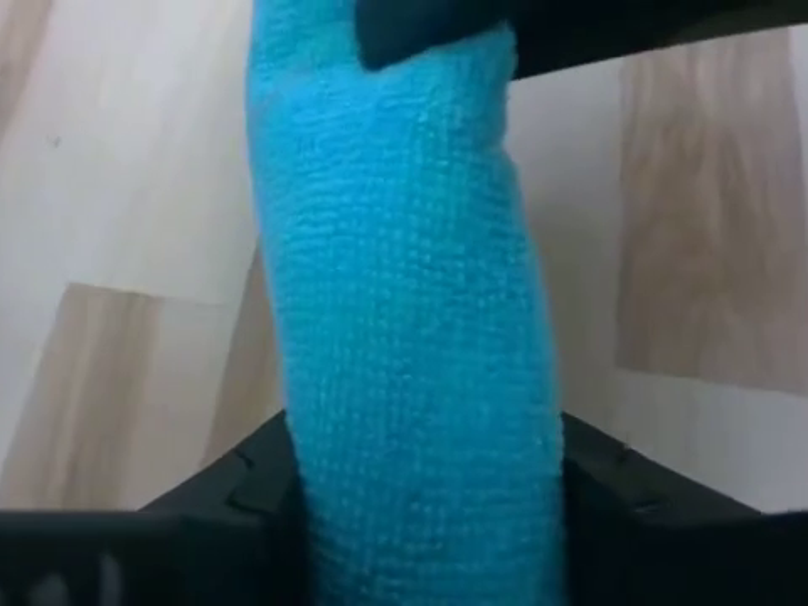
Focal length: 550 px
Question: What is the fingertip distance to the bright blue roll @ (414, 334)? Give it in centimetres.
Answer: 3.5 centimetres

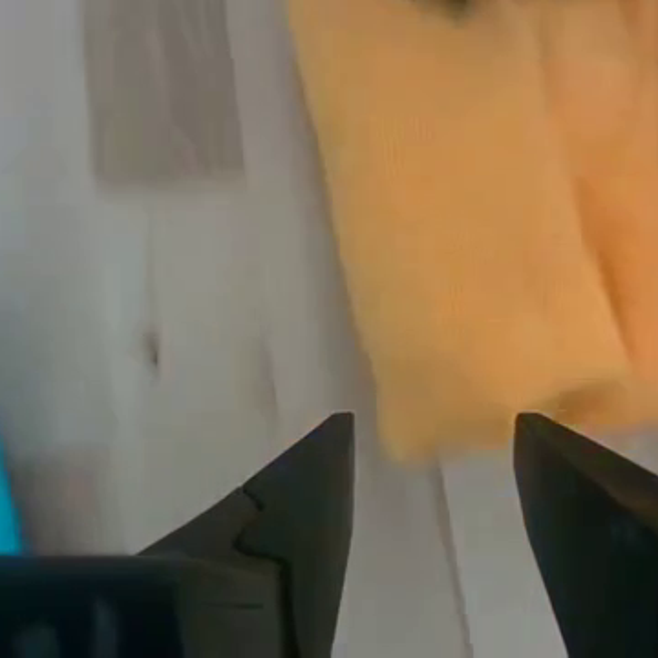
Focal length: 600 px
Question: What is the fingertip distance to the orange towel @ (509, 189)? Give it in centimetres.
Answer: 8.7 centimetres

